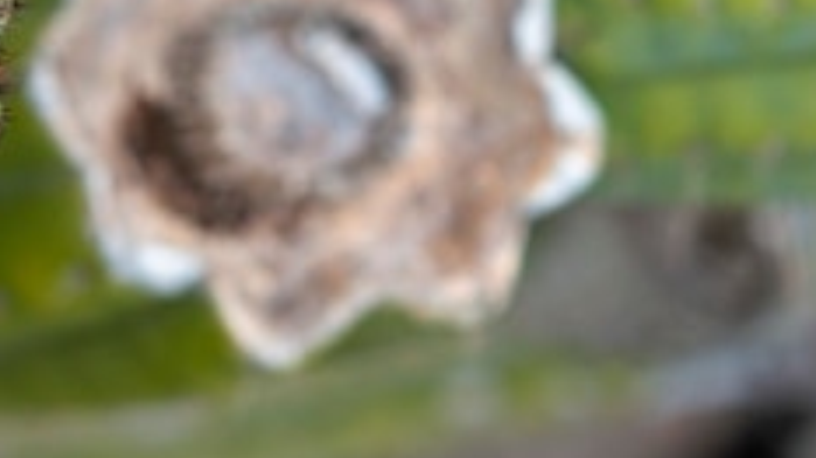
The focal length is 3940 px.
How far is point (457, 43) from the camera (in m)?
0.616
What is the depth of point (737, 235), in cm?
70.4
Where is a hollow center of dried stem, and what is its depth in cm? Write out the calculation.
Pixel: (271, 117)
Edges: (145, 166), (397, 68)
Size in pixels = √((397 - 145)² + (166 - 68)²) = 270 px
Real size ≈ 4.2 cm
Distance from the camera = focal length · real size / size in pixels = 3940 · 4.2 / 270 = 61.3 cm
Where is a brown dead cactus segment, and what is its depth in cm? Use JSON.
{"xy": [313, 92], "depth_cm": 61.9}
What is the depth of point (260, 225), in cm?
61.5
